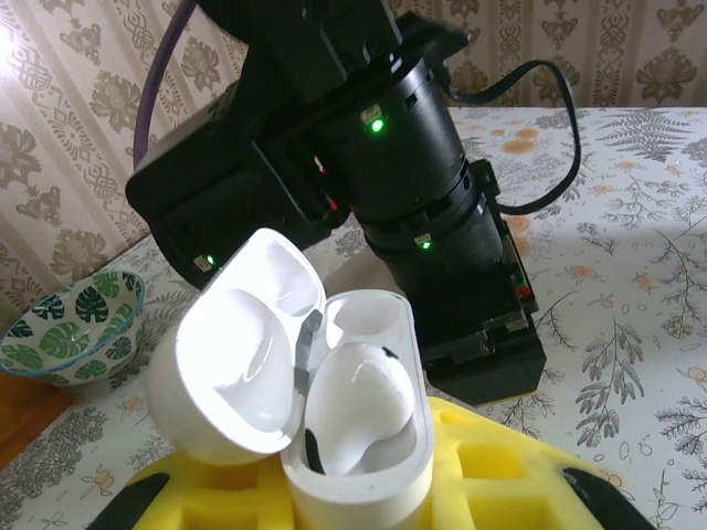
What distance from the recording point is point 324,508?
0.168 feet

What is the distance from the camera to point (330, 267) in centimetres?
43.6

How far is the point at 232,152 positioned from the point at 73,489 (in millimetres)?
286

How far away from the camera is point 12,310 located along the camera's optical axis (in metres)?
0.479

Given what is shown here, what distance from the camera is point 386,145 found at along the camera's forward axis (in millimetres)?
156

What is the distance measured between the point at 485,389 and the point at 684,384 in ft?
0.470

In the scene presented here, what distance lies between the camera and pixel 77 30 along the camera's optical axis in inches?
19.05

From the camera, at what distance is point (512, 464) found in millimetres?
66

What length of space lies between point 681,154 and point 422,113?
1.503 ft

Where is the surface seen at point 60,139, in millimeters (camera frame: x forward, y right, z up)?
(488, -341, 145)

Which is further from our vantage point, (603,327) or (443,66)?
(603,327)

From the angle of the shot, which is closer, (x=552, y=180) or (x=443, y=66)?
(x=443, y=66)

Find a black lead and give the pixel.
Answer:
(558, 88)

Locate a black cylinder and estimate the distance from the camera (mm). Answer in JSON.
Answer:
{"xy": [425, 166], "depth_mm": 164}

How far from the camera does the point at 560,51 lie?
2.068ft

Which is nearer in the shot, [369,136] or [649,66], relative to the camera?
[369,136]

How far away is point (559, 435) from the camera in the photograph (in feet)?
0.843

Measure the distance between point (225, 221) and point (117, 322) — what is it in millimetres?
315

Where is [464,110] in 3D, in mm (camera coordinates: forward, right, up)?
(691, 173, 250)
